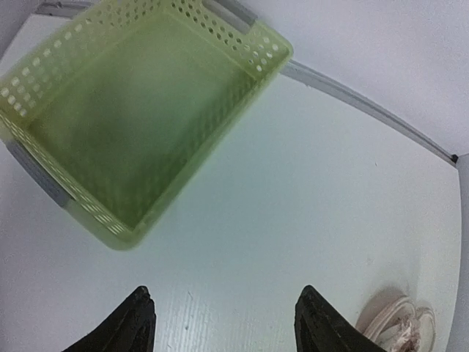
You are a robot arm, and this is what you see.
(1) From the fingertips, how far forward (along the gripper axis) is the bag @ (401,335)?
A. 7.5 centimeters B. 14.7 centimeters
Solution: A.
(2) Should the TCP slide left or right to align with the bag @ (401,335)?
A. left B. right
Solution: B.
